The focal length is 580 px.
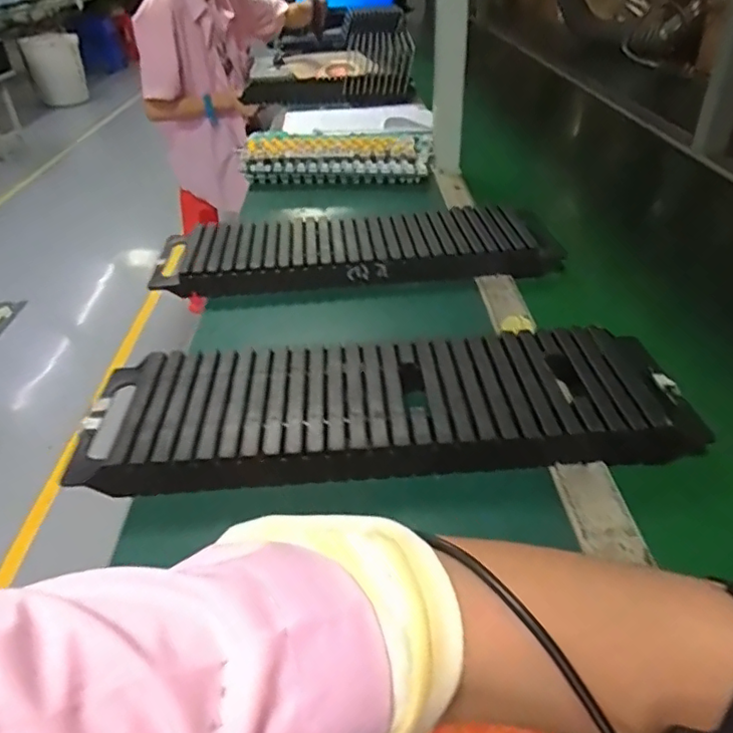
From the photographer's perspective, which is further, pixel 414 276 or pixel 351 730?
pixel 414 276

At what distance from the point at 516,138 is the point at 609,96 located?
32.41 inches

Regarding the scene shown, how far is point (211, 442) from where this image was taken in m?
0.412

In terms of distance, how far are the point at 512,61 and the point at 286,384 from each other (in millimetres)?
2285

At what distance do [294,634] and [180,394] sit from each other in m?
0.337

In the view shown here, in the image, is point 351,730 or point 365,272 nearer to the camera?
point 351,730

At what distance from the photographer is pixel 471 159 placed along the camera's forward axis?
2.538 meters

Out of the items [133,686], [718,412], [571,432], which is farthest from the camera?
[718,412]

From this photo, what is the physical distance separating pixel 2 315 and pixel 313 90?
143.9cm

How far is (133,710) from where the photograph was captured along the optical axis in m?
0.126

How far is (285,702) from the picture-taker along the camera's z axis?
0.141m

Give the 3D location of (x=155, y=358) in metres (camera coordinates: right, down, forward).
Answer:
(-0.180, -0.006, 0.497)

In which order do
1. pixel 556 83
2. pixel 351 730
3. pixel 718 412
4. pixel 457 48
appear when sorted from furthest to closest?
pixel 556 83
pixel 718 412
pixel 457 48
pixel 351 730

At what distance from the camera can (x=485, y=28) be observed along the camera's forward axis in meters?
2.254

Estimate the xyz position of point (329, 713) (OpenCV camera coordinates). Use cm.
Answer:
(-0.9, 8.7, 14.7)

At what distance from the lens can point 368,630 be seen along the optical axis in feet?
0.522

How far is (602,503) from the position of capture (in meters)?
0.402

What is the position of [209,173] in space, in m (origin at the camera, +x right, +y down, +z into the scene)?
(-0.462, -0.568, 1.718)

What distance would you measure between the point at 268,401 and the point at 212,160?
1.410m

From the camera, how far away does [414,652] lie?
0.161 m

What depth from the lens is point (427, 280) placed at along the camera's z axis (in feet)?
2.129

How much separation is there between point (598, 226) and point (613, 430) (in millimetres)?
1733

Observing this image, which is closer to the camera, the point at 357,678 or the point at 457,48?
the point at 357,678
